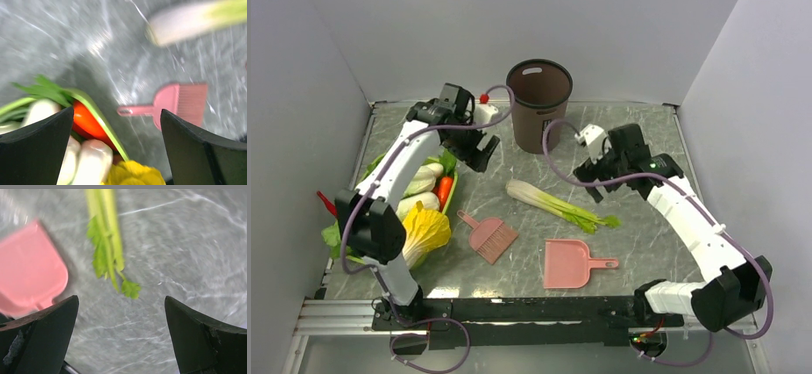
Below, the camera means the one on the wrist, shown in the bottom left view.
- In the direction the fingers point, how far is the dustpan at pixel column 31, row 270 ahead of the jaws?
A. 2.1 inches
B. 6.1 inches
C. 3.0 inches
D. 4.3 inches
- D
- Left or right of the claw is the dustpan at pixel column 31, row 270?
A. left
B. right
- A
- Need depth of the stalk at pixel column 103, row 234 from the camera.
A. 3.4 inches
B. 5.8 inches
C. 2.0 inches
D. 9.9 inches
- D
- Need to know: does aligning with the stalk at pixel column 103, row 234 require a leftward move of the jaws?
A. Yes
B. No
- A
